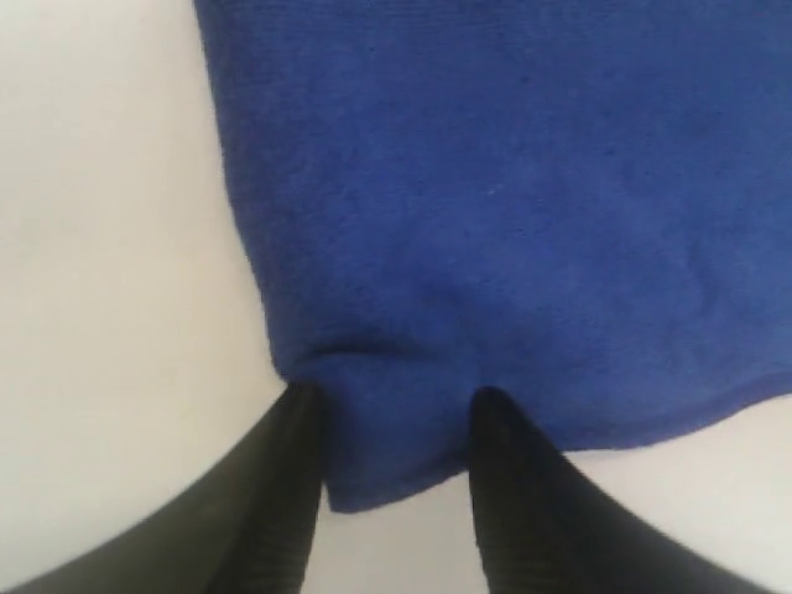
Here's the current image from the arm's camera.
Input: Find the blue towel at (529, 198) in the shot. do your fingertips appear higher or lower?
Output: lower
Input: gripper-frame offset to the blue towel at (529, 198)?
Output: 2.9 cm to the right; 4.1 cm up; 2.5 cm forward
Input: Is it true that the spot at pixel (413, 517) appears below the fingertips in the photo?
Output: yes
